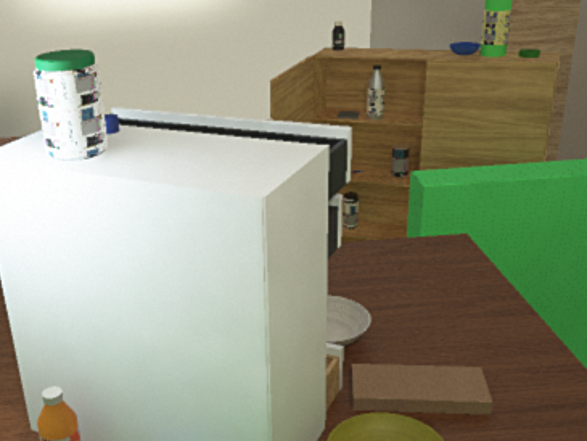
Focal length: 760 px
Depth reading at the surface at (69, 276)? -> 109.1 centimetres
please estimate depth for the surface at (209, 433) -> 109.6 centimetres
How much distance separates the camera from the box at pixel (420, 388)? -> 134.8 centimetres
Is the surface at (301, 134) at a shallower depth than the surface at (301, 171)? True or false? -> false
What is the distance between the surface at (118, 369) and the box at pixel (420, 388), measured point to point? -> 54.1 centimetres
From where this photo was taken, how far away is the surface at (61, 250)? -> 107.8 centimetres
distance from camera to the surface at (23, 300)? -> 115.3 centimetres
How far away from the viewer does the surface at (118, 369) sit? -> 112.4 centimetres
